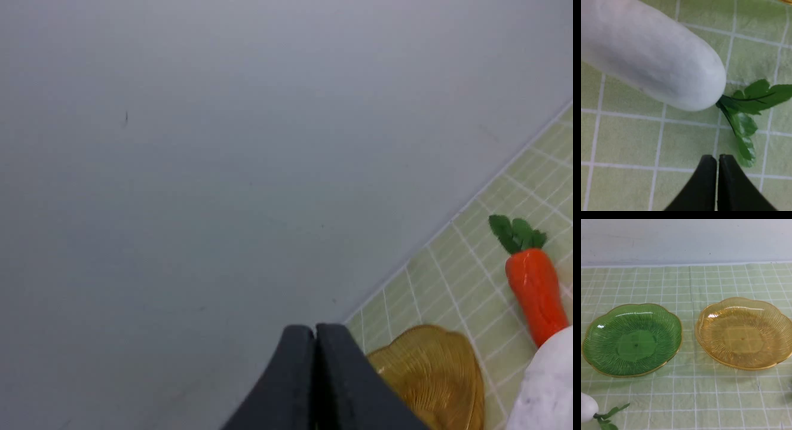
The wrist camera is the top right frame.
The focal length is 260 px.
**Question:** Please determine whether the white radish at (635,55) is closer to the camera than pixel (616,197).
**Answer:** Yes.

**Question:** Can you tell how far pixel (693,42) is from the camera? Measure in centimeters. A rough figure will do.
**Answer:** 18 cm.

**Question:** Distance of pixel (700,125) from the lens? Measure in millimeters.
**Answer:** 222 mm.

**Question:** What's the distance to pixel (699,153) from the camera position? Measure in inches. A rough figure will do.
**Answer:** 9 in.

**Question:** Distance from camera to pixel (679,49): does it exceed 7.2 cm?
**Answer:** Yes.

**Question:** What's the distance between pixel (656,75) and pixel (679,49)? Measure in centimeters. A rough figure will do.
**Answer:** 2 cm.

